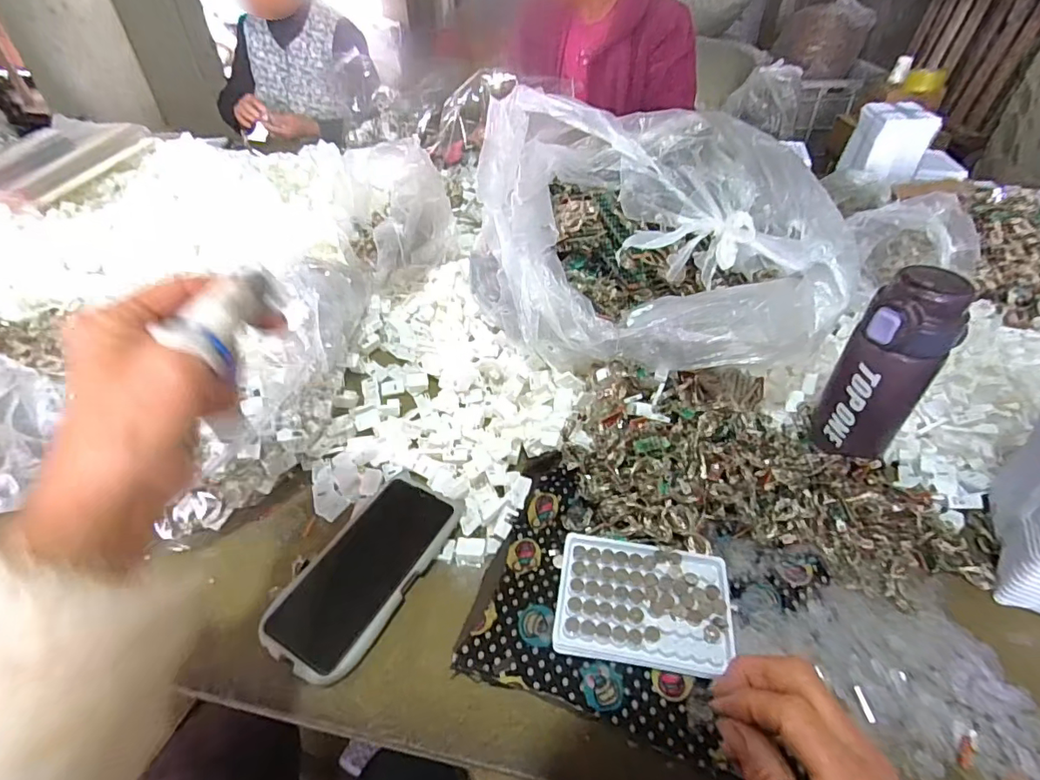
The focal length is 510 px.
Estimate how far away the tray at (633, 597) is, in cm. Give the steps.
Edges: (557, 592), (732, 621)
True size ~ 13.8 cm
Apparent size = sqrt((732 - 557)**2 + (621 - 592)**2) = 177 px
Depth = focal length * true size / apparent size = 510 * 13.8 / 177 = 39.8 cm
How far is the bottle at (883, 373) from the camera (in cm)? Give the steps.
Edges: (950, 271), (825, 452)
True size ~ 19.5 cm
Apparent size = sqrt((950 - 825)**2 + (452 - 271)**2) = 220 px
Depth = focal length * true size / apparent size = 510 * 19.5 / 220 = 45.2 cm
